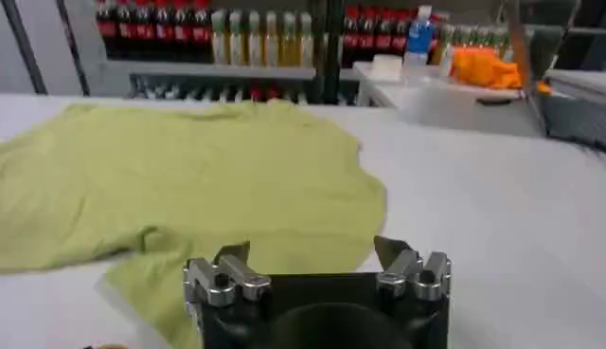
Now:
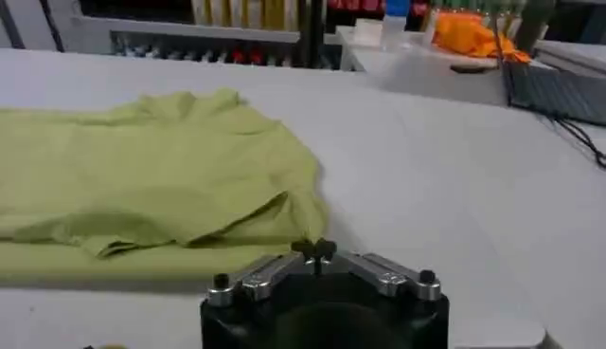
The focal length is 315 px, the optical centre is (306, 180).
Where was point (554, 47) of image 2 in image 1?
[570, 77]
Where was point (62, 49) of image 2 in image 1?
[88, 92]
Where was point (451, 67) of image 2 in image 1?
[477, 100]
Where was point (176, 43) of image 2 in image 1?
[194, 82]
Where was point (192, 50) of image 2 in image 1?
[209, 88]
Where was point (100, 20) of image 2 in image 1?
[124, 63]
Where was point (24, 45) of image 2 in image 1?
[47, 91]
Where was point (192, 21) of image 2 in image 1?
[212, 62]
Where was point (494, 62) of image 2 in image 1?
[516, 93]
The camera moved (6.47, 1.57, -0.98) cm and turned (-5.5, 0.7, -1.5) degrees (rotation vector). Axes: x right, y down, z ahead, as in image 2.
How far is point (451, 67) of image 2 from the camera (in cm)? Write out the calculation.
In image 1: (477, 100)
Lens distortion: small
Without the rotation = (477, 100) rotated by (5.5, -0.7, 1.5) degrees = (479, 72)
Parallax in x = 479 − 451 = 28 px
Pixels from centre = 479 − 306 = 173 px
Depth = (focal length × move right − pixels from centre × move ahead) / parallax = (315 × 6.47 − 173 × (-0.98)) / 28 = (2038.05 − (-169.54)) / 28 = 2207.59 / 28 = 78.8 cm
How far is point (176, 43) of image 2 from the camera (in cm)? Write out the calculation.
In image 1: (194, 82)
Lens distortion: small
Without the rotation = (194, 82) rotated by (5.5, -0.7, 1.5) degrees = (189, 44)
Parallax in x = 189 − 176 = 13 px
Pixels from centre = 189 − 306 = -117 px
Depth = (focal length × move right − pixels from centre × move ahead) / parallax = (315 × 6.47 − (-117) × (-0.98)) / 13 = (2038.05 − 114.66) / 13 = 1923.39 / 13 = 148.0 cm
